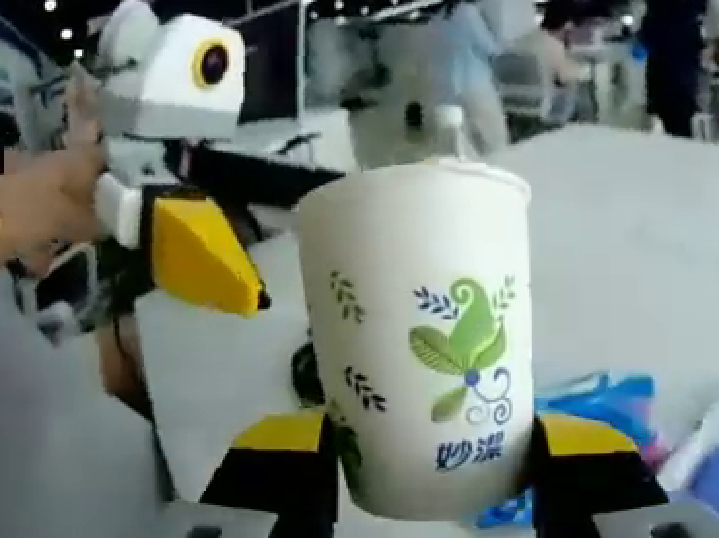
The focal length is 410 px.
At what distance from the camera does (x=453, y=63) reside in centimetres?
244.6

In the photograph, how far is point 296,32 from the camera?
24.48 inches

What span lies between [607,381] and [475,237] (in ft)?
0.783

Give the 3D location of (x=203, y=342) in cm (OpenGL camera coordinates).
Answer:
(-17.7, -8.4, -43.4)

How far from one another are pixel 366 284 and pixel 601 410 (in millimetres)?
202

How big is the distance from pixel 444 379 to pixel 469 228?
33 mm

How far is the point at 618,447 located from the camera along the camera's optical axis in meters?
0.076

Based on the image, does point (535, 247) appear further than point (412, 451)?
Yes

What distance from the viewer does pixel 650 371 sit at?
10.08 inches

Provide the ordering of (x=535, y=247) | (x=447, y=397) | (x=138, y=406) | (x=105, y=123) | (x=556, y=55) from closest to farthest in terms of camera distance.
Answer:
1. (x=447, y=397)
2. (x=105, y=123)
3. (x=138, y=406)
4. (x=535, y=247)
5. (x=556, y=55)

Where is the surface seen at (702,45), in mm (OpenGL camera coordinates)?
(1928, 1283, -1484)

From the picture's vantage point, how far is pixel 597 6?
2.368 meters

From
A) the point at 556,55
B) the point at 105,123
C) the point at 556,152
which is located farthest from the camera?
the point at 556,55

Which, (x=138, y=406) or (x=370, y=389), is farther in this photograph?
(x=138, y=406)

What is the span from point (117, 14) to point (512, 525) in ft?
1.156

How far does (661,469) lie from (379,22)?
221.95 inches

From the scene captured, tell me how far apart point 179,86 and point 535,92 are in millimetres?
2901

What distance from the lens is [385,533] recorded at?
213 mm

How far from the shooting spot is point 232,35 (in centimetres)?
18.9

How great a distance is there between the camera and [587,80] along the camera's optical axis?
282.3cm

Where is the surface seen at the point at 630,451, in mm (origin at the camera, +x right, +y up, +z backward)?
(59, -44, -73)

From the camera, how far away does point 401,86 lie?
5060mm
